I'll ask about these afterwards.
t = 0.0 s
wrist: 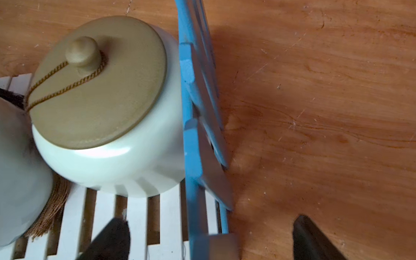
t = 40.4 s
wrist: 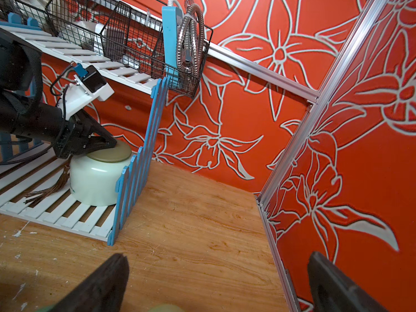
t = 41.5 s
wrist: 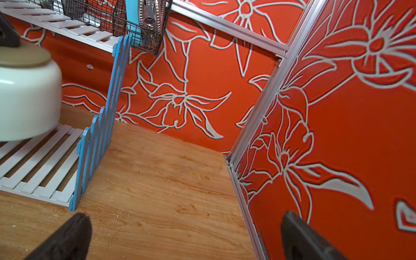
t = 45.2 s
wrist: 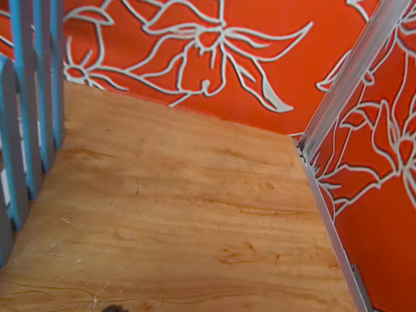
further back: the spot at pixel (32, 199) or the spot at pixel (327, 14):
The spot at pixel (327, 14)
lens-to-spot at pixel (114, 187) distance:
0.406 m
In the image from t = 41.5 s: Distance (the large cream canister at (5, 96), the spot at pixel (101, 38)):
0.190 m
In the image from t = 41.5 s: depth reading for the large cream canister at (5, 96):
0.233 m
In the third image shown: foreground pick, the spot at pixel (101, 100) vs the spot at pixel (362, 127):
The spot at pixel (362, 127)
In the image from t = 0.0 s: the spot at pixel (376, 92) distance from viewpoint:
0.260 m
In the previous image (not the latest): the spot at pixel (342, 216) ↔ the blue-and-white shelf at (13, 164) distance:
0.631 m
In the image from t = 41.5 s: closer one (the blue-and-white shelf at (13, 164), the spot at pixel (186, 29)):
The blue-and-white shelf at (13, 164)
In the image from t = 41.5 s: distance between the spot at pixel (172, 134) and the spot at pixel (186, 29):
0.348 m
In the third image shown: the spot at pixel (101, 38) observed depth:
0.357 m
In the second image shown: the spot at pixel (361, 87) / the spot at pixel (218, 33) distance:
0.406 m
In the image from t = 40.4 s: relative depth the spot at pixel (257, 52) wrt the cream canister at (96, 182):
0.160 m
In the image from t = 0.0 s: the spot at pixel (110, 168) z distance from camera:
0.170 m
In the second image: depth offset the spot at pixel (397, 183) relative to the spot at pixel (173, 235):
-0.125 m
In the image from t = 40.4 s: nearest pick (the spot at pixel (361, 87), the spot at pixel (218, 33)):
The spot at pixel (361, 87)
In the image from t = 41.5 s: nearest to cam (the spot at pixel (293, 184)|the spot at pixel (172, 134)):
The spot at pixel (293, 184)
